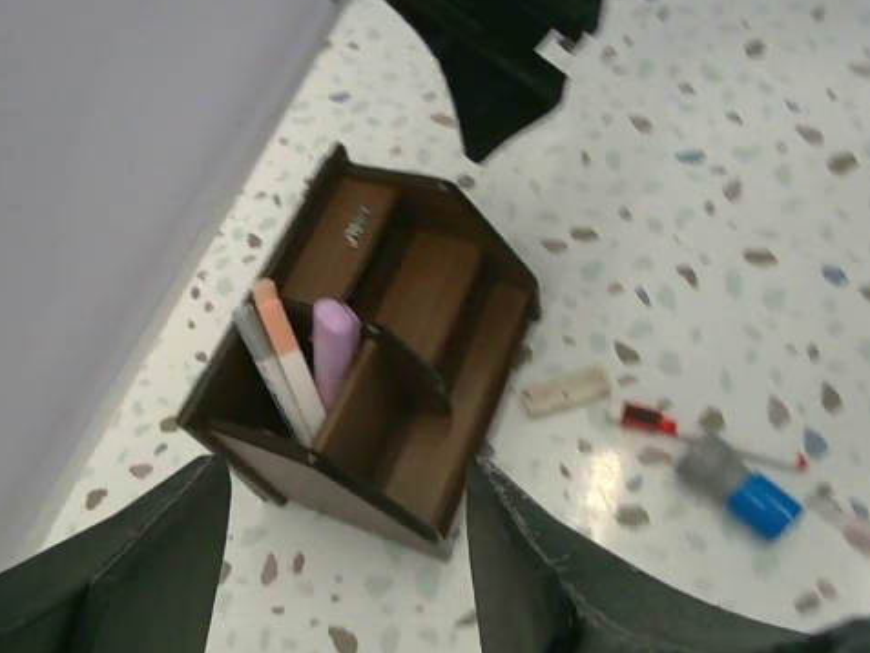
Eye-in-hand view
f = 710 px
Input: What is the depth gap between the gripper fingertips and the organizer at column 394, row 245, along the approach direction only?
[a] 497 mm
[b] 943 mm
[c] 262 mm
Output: c
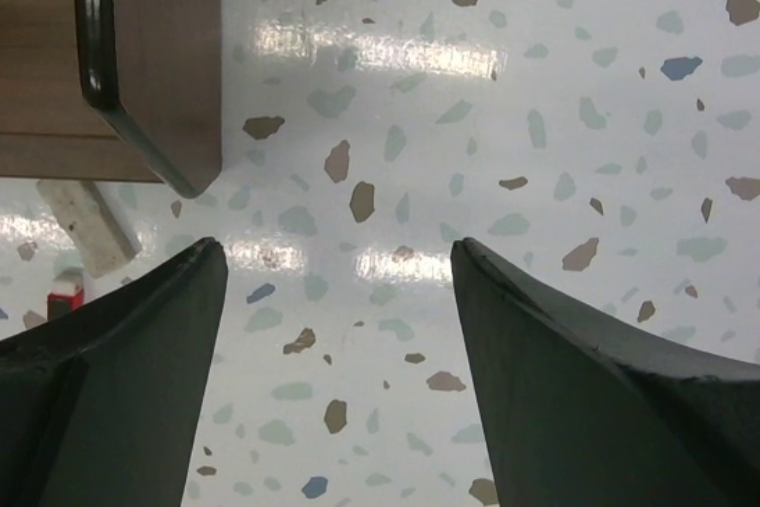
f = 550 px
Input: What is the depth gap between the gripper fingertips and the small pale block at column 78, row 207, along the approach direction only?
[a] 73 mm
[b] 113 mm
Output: a
